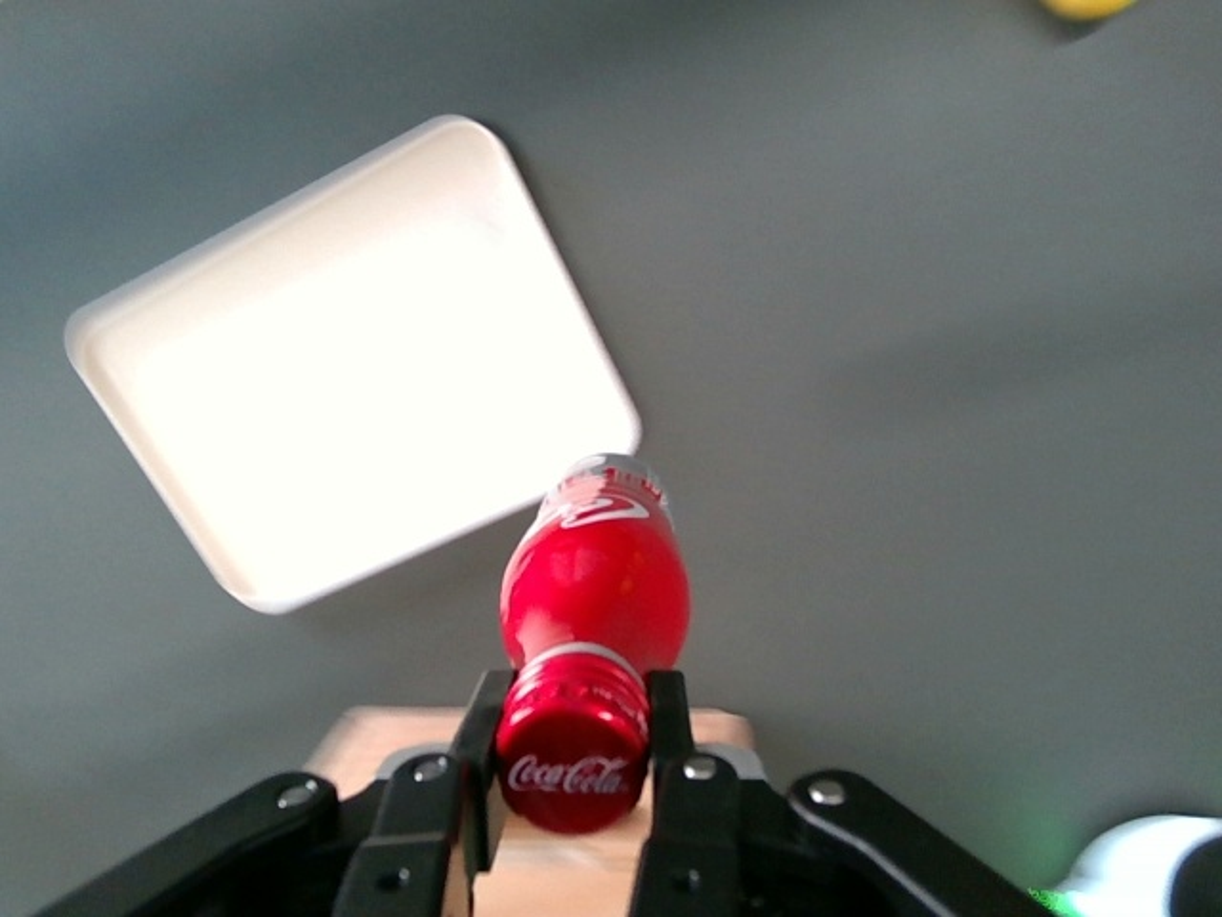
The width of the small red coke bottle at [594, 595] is 1.6 in.
